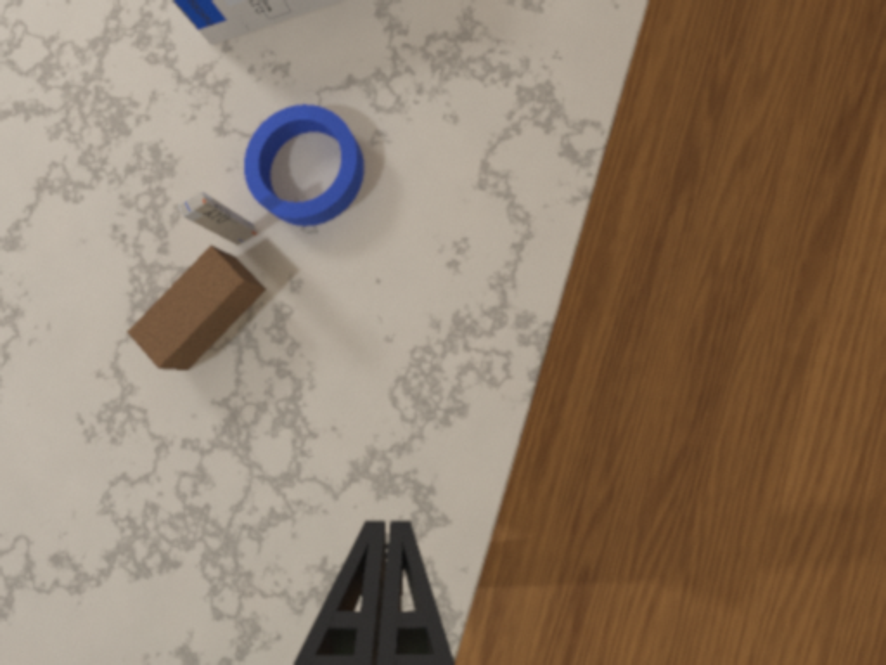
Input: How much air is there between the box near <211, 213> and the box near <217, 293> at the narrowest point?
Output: 1.0 centimetres
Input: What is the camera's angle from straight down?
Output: 10 deg
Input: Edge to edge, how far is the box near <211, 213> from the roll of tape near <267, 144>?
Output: 1.9 centimetres
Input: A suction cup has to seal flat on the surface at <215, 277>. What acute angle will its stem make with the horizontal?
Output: 90 deg
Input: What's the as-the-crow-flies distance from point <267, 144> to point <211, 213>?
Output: 9.5 centimetres
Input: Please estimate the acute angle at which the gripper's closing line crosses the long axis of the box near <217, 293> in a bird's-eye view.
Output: 45 deg
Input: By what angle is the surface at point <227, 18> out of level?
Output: 90 deg
